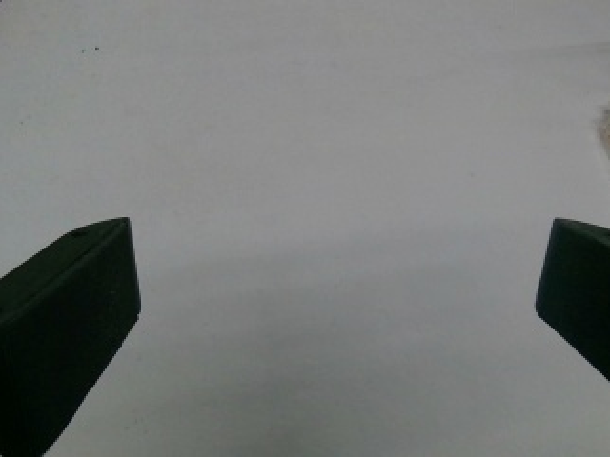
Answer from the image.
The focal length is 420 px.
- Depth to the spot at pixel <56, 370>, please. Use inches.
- about 2.5 inches
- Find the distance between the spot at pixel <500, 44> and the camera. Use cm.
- about 26.6 centimeters
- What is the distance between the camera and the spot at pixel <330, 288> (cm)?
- about 16.8 centimeters
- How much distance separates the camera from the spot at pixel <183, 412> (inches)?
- about 5.6 inches
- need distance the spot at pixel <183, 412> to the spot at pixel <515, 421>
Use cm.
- about 11.5 centimeters
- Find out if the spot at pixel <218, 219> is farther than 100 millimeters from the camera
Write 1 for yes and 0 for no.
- 1
